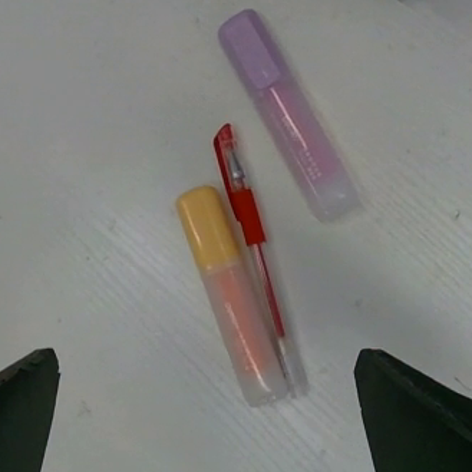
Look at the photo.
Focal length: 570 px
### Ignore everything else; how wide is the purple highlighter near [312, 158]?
0.9 in

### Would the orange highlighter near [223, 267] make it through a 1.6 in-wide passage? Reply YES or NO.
YES

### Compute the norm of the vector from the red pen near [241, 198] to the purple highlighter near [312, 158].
1.6 in

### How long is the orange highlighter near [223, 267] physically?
4.5 in

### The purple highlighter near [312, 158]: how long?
4.6 in

